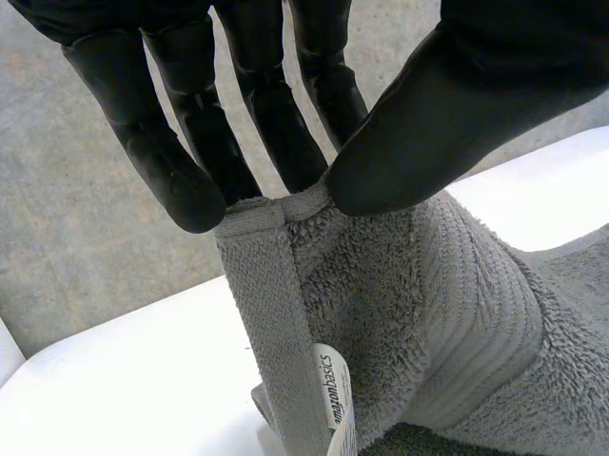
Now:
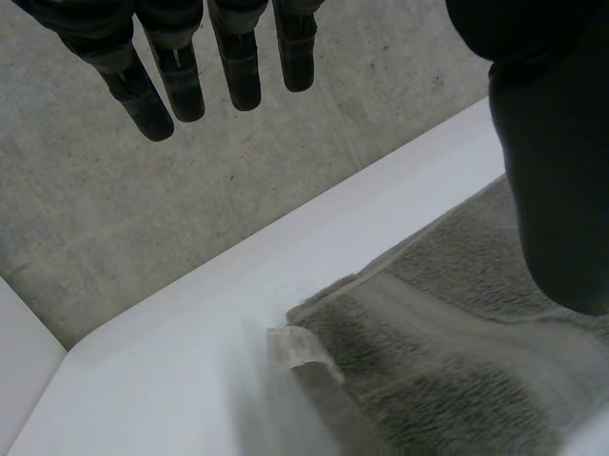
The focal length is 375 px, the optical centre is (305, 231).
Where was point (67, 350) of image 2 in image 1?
[25, 357]
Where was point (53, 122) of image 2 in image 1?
[57, 144]
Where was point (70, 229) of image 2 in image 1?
[53, 243]
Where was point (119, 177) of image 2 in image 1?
[109, 202]
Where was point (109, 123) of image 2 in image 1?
[109, 152]
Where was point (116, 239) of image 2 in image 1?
[95, 259]
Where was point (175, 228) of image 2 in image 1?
[153, 256]
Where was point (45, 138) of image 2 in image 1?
[47, 157]
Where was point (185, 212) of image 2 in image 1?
[165, 243]
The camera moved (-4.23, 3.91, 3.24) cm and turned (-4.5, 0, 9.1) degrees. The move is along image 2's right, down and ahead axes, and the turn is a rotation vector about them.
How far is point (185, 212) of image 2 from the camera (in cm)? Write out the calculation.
In image 1: (165, 243)
Lens distortion: small
Corrected for the turn = (165, 243) rotated by (4.5, 0, -9.1) degrees = (167, 236)
Parallax in y = 236 − 212 = 24 px
Pixels from centre = 236 − 231 = 5 px
Depth = (focal length × move down − pixels from centre × move ahead) ÷ parallax = (375 × 3.91 − 5 × 3.24) ÷ 24 = (1466.25 − 16.2) ÷ 24 = 1450.05 ÷ 24 = 60.4 cm
